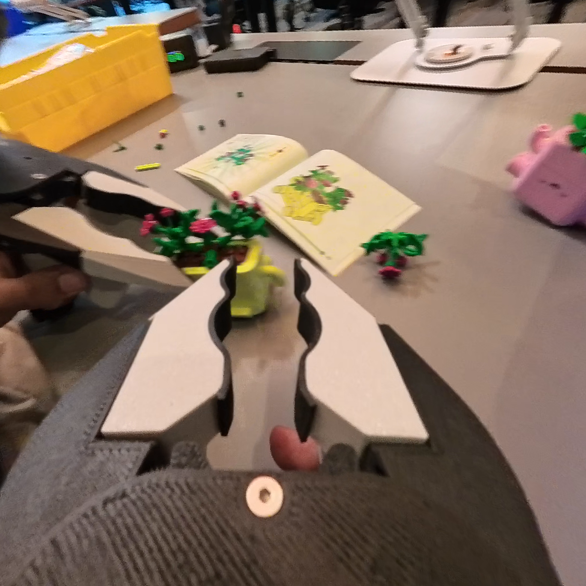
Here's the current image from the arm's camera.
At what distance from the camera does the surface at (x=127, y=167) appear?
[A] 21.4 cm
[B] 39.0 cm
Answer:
[B] 39.0 cm
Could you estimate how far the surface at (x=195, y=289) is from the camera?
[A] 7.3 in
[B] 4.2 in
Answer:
[B] 4.2 in
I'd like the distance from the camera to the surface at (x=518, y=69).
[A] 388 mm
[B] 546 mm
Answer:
[A] 388 mm
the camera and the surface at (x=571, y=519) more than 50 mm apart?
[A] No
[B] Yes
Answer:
[B] Yes
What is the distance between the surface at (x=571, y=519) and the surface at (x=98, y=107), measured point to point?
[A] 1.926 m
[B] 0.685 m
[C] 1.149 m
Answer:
[B] 0.685 m
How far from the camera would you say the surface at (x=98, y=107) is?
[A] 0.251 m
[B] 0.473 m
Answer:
[B] 0.473 m
